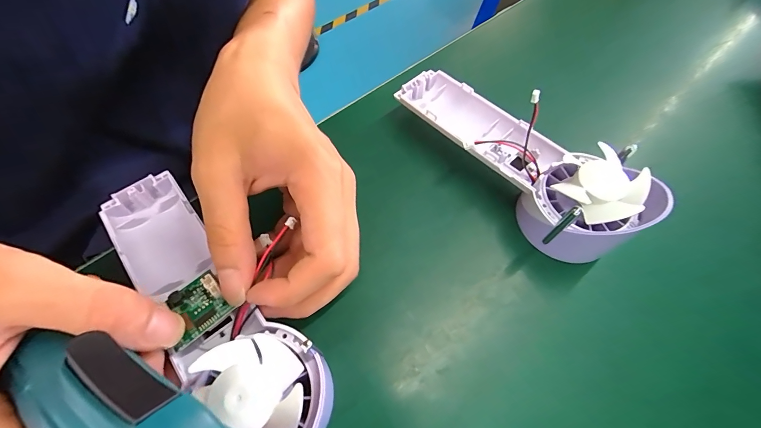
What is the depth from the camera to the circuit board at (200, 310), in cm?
16.1
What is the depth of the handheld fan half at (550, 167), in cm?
22.3
